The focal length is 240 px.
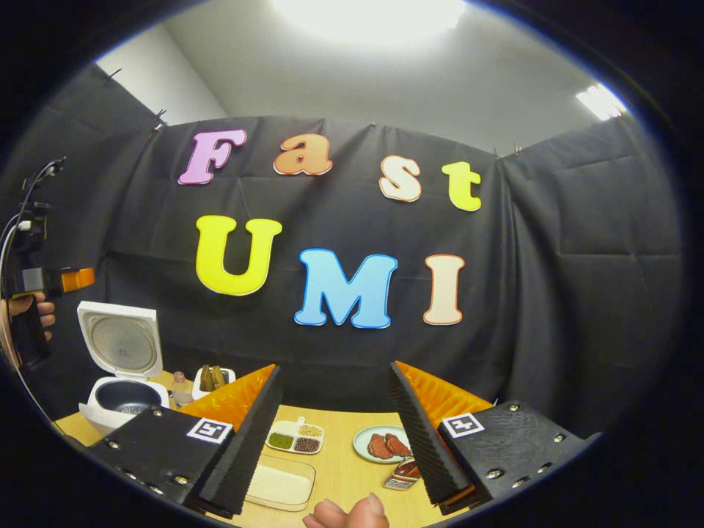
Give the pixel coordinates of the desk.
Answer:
(343, 462)

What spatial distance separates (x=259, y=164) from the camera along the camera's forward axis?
82.6 centimetres

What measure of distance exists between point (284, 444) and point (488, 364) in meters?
0.870

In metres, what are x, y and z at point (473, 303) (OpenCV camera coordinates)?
(0.511, 0.185, 0.881)

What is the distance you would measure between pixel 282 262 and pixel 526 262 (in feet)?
3.272

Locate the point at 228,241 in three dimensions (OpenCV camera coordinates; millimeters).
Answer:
(-448, -95, 770)

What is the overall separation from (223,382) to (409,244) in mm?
831

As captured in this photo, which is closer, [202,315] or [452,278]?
[202,315]

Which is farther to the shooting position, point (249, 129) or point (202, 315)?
point (249, 129)

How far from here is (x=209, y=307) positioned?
2.405 feet

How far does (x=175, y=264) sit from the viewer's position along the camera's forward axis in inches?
28.22

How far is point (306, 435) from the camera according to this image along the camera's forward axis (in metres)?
0.506

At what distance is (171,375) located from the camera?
649 mm

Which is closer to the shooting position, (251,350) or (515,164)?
(251,350)

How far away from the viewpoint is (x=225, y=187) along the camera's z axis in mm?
787

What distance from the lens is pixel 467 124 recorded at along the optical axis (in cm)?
204.4

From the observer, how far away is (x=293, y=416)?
610 millimetres

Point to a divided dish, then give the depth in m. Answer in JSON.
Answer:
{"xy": [294, 437], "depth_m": 0.488}

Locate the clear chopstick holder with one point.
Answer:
[401, 482]

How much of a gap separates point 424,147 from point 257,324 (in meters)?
1.148
